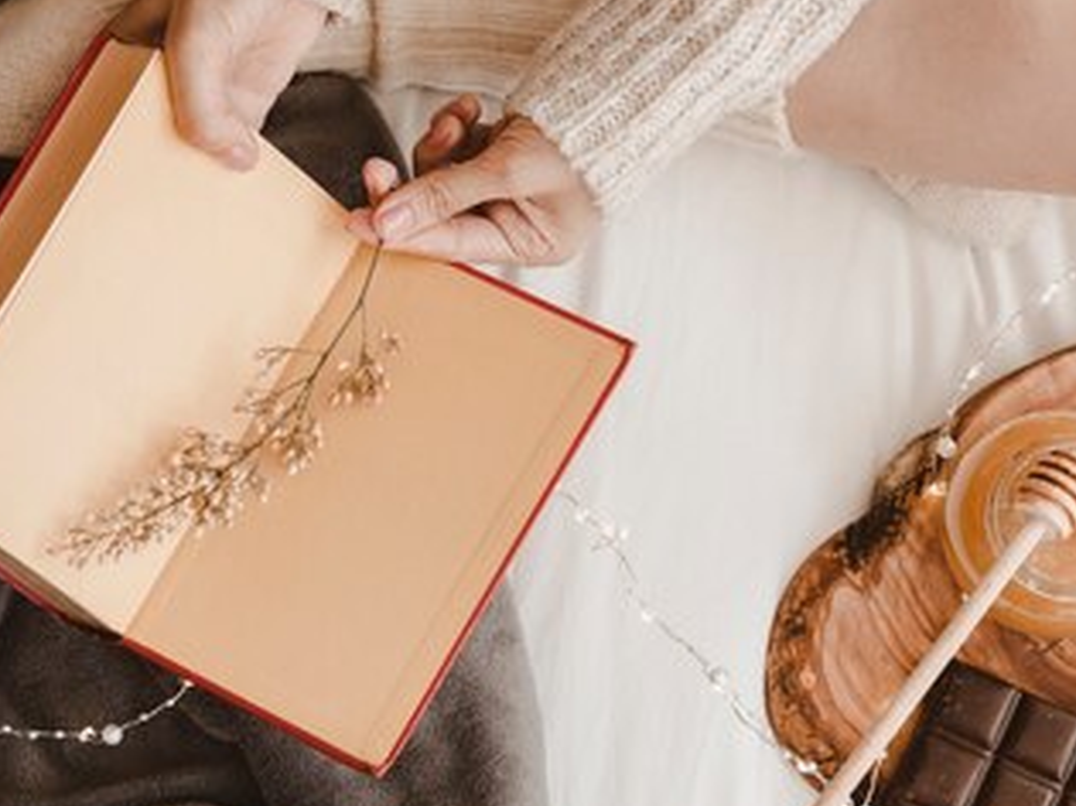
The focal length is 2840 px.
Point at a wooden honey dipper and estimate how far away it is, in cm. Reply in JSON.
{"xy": [1040, 520], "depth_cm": 97.8}
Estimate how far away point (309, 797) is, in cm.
98.7
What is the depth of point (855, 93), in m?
0.984
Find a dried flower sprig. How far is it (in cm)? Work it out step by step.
Location: (251, 452)
Endpoints: (70, 561), (391, 332)
Size in pixels = sqrt((391 - 70)**2 + (561 - 332)**2) = 394 px
True size ~ 12.7 cm
Distance = focal length * true size / size in pixels = 2840 * 12.7 / 394 = 91.5 cm
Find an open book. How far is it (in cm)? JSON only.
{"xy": [179, 350], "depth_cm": 90.2}
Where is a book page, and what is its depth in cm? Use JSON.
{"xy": [128, 343], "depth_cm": 89.1}
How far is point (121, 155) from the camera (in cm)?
87.9
